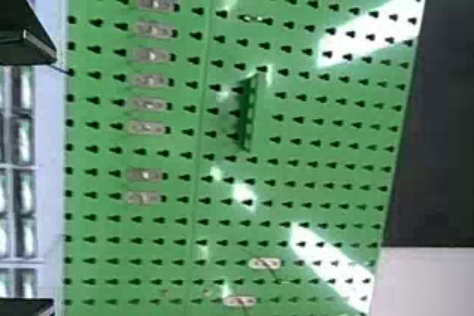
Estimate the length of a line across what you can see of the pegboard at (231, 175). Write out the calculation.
True span ≈ 75.9 cm
Opposite edges: (67, 175), (391, 175)
Span in the image = 391 - 67 = 324 px
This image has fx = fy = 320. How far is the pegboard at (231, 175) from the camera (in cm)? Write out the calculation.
Distance from the camera = focal length × true span / span in the image = 320 × 75.9 / 324 = 75.0 cm
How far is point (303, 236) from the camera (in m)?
0.79
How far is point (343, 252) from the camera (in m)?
0.82
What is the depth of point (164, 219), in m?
0.72
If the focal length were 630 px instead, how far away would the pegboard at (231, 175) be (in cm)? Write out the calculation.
Distance from the camera = focal length × true span / span in the image = 630 × 75.9 / 324 = 147.6 cm
